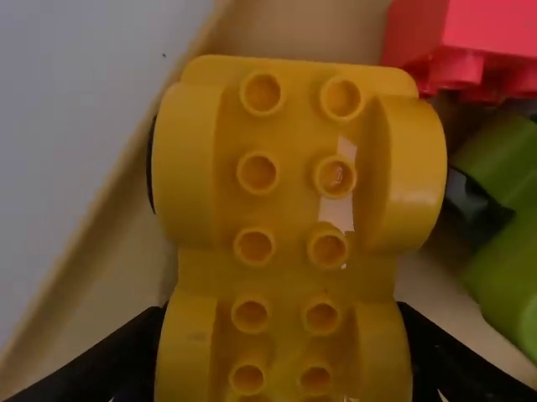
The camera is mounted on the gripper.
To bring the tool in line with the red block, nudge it right.
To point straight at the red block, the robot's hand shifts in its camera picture up.
